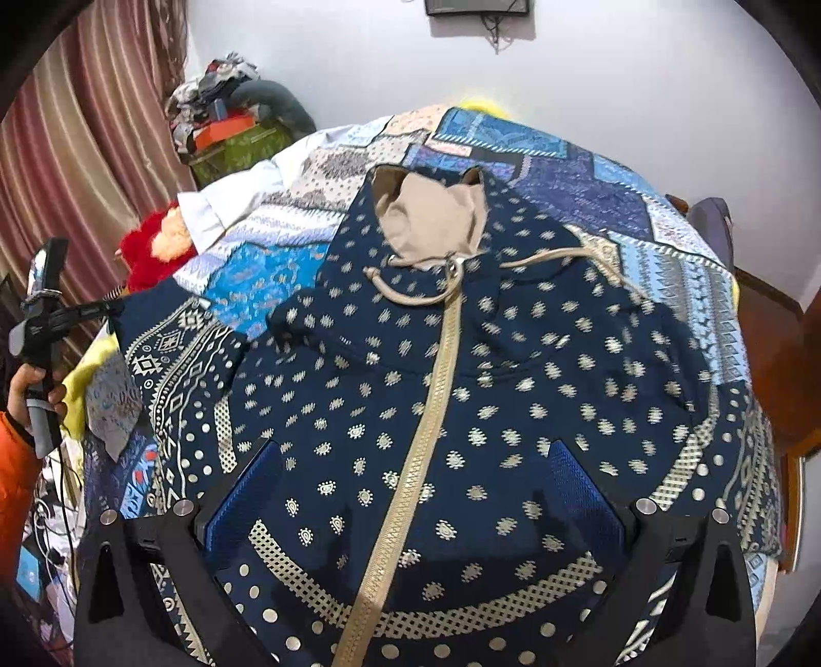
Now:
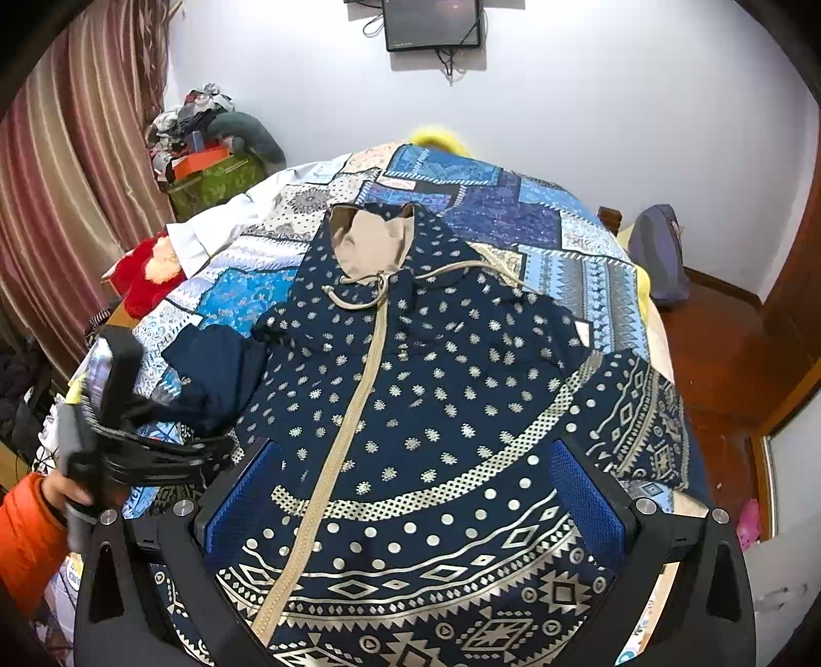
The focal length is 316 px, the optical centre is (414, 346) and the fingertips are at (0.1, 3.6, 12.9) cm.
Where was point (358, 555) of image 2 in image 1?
out of view
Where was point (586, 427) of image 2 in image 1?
[714, 493]
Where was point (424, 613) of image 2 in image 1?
out of view
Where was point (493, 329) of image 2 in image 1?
[612, 350]
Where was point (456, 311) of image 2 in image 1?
[556, 318]
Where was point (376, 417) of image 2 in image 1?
[450, 480]
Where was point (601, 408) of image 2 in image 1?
[728, 467]
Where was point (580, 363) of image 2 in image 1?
[708, 404]
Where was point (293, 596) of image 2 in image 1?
out of view
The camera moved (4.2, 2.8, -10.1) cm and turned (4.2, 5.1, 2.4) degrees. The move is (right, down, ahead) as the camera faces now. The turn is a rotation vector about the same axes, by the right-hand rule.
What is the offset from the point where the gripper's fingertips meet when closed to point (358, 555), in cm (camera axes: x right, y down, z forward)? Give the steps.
Match in image 1: out of view, so can't triangulate
Estimated depth ≈ 17.2 cm
Right of the camera ≈ -3.7 cm
Down from the camera ≈ 13.7 cm
Offset = (right, down, depth) − fingertips = (-3.7, 13.7, 17.2) − (0.1, 3.6, 12.9) = (-3.8, 10.1, 4.3) cm
If I closed now, would that point be between the fingertips? no
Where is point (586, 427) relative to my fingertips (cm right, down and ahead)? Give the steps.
Match in image 1: (714, 493)
Lens distortion: too large to triangulate
Estimated depth ≈ 22.3 cm
Right of the camera ≈ 14.0 cm
Down from the camera ≈ 6.6 cm
Offset = (right, down, depth) − fingertips = (14.0, 6.6, 22.3) − (0.1, 3.6, 12.9) = (13.9, 3.0, 9.4) cm
If I closed now, would that point be between the fingertips? no
